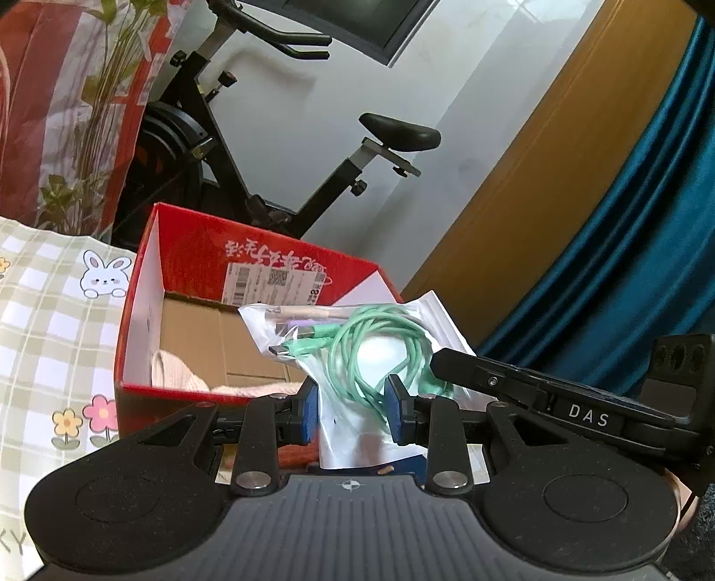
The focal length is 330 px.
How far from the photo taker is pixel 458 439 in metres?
0.076

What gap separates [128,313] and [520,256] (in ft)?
2.775

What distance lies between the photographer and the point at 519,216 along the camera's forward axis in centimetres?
71.8

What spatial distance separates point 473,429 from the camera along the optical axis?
0.300ft

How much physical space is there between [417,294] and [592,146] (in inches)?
24.33

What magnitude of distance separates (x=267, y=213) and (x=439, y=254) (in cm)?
45.4

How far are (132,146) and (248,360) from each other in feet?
2.471

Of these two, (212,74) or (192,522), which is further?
(212,74)

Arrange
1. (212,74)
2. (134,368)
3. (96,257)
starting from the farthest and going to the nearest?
(212,74) > (96,257) > (134,368)

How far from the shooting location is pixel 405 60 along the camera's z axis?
974 millimetres

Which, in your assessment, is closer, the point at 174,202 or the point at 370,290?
the point at 370,290

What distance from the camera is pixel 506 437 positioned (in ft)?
0.241

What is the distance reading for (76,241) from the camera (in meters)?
0.348

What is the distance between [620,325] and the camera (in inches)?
23.53

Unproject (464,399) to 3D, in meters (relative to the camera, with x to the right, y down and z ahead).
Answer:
(0.067, 0.057, 0.185)

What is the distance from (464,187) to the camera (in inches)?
34.30

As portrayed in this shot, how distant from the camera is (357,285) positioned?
0.472 meters

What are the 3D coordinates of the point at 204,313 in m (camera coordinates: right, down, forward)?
(-0.184, 0.013, 0.393)

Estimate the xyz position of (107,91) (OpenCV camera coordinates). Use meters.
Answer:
(-0.511, -0.443, 0.448)

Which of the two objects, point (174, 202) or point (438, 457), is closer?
point (438, 457)

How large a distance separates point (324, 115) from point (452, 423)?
48.52 inches

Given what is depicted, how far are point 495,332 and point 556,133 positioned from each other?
1.912 feet

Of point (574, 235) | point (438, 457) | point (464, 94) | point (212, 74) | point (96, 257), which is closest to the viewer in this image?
point (438, 457)
